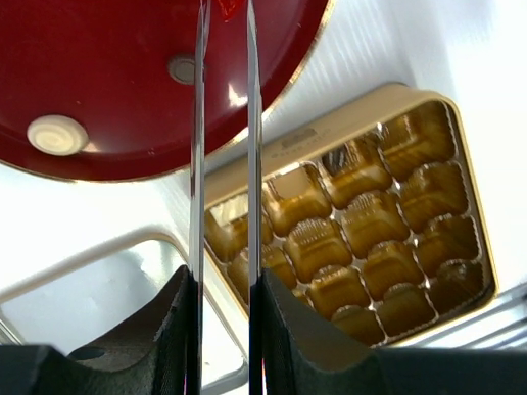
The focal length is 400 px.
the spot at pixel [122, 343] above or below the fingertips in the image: Below.
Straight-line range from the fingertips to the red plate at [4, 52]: 0.223 m.
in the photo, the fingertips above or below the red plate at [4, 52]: Below.
